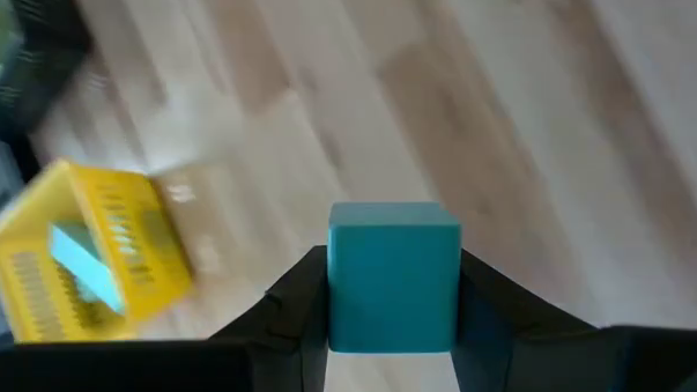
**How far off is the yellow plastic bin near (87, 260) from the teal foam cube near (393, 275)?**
27.3 centimetres

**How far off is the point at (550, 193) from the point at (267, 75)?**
15.9 centimetres

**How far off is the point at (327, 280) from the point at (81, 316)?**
32.3 centimetres

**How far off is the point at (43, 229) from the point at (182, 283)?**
13.9 centimetres

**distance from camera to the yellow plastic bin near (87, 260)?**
26.6 centimetres

